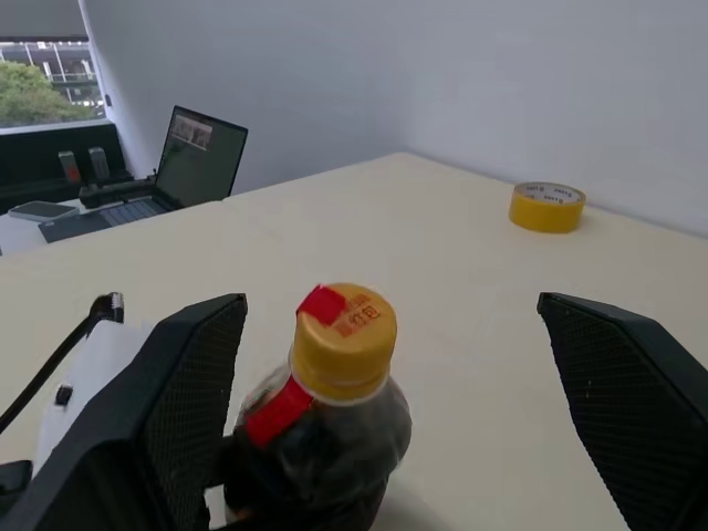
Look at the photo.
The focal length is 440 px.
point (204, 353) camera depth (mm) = 78
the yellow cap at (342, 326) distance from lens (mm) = 122
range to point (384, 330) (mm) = 123
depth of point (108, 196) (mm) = 911
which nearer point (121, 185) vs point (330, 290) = point (330, 290)
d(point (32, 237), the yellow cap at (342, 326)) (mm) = 923
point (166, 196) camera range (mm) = 1062
